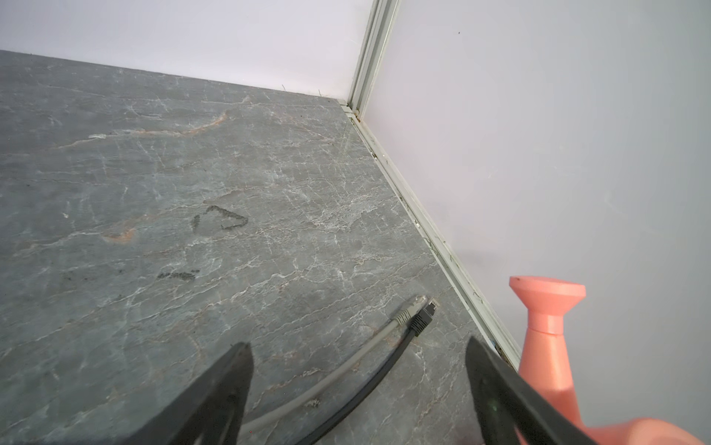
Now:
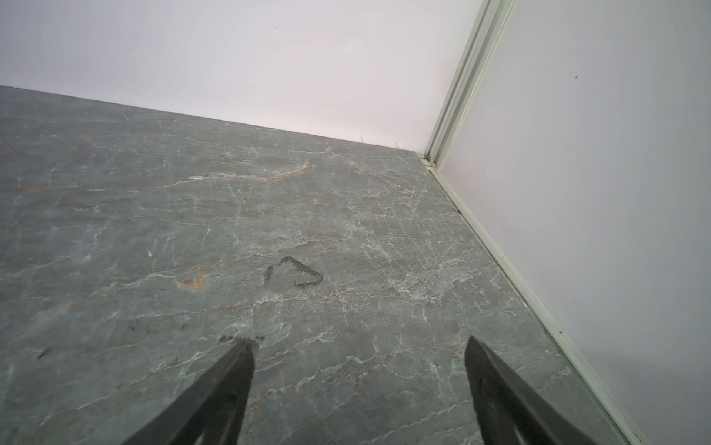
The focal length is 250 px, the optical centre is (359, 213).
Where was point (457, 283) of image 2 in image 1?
[364, 213]
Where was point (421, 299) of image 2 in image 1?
[334, 228]
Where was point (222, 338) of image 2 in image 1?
[160, 275]
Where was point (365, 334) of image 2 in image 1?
[286, 258]
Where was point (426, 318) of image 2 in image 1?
[336, 241]
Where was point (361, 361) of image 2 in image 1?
[283, 276]
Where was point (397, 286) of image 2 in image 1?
[314, 220]
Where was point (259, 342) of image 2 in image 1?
[195, 274]
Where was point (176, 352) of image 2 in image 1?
[118, 290]
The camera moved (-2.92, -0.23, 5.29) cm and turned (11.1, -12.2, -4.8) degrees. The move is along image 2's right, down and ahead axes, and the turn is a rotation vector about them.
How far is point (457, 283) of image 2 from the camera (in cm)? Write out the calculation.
Same point in image 1: (364, 213)
Lens distortion: small
With the camera's turn undone = (364, 213) rotated by (-11.1, 12.2, 4.8) degrees = (417, 266)
Parallax in x = 417 − 457 = -40 px
Pixels from centre = 417 − 359 = 58 px
Depth = (focal length × move right − pixels from centre × move ahead) ÷ parallax = (250 × (-2.92) − 58 × 5.29) ÷ (-40) = (-730 − 306.82) ÷ (-40) = -1036.82 ÷ (-40) = 25.9 cm
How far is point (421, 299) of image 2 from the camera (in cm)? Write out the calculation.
Same point in image 1: (334, 228)
Lens distortion: small
With the camera's turn undone = (334, 228) rotated by (-11.1, 12.2, 4.8) degrees = (384, 278)
Parallax in x = 384 − 421 = -37 px
Pixels from centre = 384 − 359 = 25 px
Depth = (focal length × move right − pixels from centre × move ahead) ÷ parallax = (250 × (-2.92) − 25 × 5.29) ÷ (-37) = (-730 − 132.25) ÷ (-37) = -862.25 ÷ (-37) = 23.3 cm
